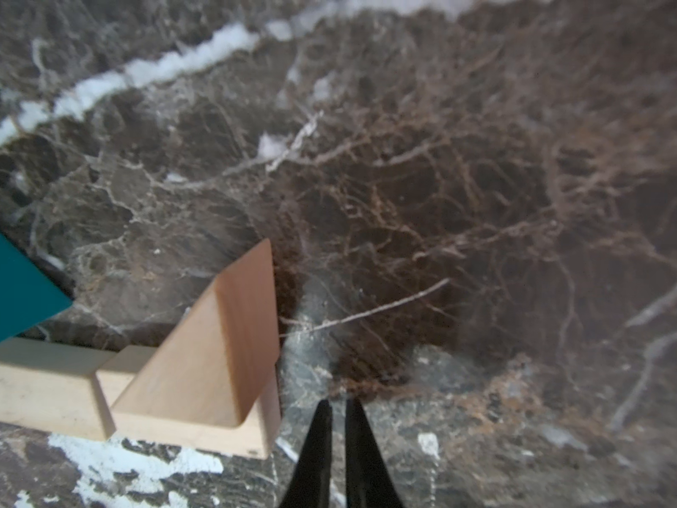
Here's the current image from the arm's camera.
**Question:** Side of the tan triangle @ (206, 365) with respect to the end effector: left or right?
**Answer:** Left, as far as I can tell.

